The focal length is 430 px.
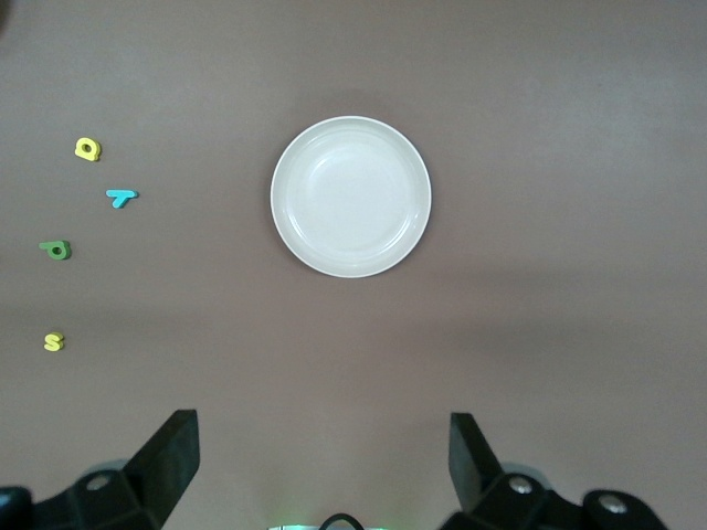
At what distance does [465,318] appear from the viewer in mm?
590

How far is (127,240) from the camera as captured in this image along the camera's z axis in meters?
0.557

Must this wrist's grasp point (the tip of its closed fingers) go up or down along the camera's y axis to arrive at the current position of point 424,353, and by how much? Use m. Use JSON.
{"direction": "down", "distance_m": 0.063}

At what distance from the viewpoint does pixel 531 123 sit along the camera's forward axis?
53.4cm

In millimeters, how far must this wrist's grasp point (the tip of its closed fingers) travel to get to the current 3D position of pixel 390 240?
408

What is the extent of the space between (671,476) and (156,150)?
880 millimetres

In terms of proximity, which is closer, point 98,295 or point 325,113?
point 325,113

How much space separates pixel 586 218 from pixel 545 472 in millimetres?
389

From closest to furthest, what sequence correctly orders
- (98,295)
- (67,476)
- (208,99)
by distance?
(208,99), (98,295), (67,476)

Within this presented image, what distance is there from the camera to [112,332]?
586 millimetres

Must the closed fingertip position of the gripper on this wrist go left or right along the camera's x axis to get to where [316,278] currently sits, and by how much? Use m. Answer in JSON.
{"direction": "left", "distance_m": 0.043}

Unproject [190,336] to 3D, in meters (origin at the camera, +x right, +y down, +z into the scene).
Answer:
(-0.229, 0.096, 0.590)

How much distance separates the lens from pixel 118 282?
0.569 meters

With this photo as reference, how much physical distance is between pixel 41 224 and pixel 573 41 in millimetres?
708

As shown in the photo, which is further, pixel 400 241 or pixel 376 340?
pixel 376 340

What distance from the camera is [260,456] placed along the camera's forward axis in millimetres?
635

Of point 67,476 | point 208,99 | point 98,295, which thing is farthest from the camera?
point 67,476

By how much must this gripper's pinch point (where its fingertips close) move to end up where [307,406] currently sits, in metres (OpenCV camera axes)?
(-0.060, 0.143, 0.454)

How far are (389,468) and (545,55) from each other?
0.604 metres

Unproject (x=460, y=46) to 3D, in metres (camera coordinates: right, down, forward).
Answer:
(0.125, -0.265, 0.512)

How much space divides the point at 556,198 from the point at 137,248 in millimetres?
553

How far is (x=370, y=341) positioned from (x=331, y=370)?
6.9cm

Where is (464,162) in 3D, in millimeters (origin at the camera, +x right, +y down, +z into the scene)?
(138, -132, 544)

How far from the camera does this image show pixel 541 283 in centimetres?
58.1

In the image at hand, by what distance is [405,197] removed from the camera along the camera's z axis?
0.544m

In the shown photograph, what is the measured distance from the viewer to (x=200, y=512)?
65.7cm
